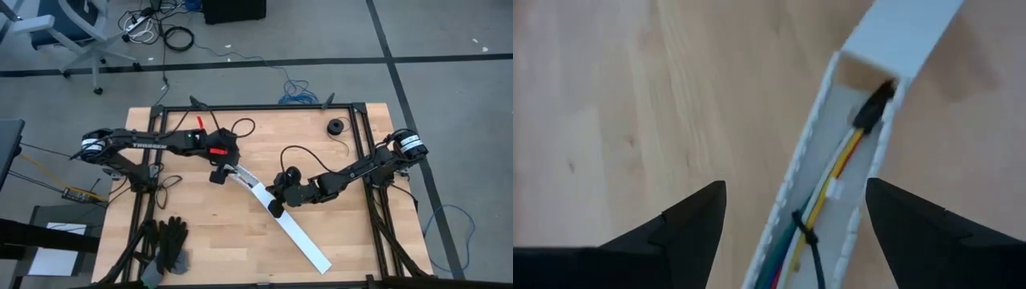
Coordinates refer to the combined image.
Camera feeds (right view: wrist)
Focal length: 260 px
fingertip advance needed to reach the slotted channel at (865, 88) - 0.12 metres
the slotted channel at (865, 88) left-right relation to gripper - Right
